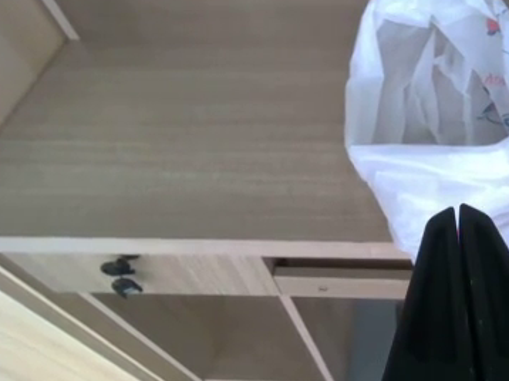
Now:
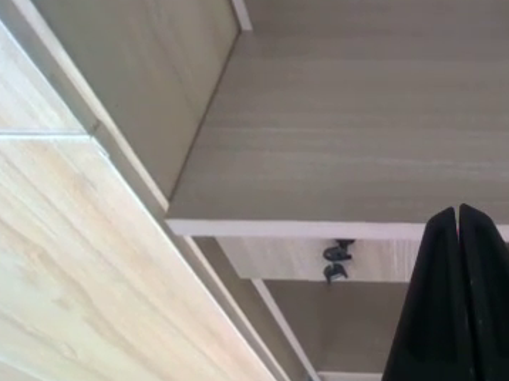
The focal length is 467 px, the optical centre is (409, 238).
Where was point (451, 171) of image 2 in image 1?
[228, 184]
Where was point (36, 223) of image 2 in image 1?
out of view
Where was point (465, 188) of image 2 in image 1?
[241, 202]
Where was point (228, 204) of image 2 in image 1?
out of view
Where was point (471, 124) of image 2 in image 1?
[265, 136]
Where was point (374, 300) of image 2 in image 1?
[272, 307]
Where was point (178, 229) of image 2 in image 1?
out of view
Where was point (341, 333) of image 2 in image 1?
[235, 340]
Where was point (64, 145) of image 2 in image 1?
out of view
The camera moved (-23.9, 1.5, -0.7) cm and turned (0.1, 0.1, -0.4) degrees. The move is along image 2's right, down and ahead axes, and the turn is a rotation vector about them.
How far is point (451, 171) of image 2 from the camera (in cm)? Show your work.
Match in image 1: (228, 184)
Lens distortion: small
With the camera's turn undone = (228, 184) rotated by (-0.1, -0.1, 0.4) degrees = (227, 184)
Disparity in x = 227 - 451 = -224 px
Pixels from centre = 227 - 409 = -182 px
Depth = (focal length × move right - pixels from centre × move ahead) / disparity = (467 × (-23.9) - (-182) × (-0.7)) / (-224) = (-11161.3 - 127.4) / (-224) = -11288.7 / (-224) = 50.4 cm
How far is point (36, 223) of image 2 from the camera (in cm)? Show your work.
Match in image 1: out of view, so can't triangulate
Depth ≈ 47.1 cm
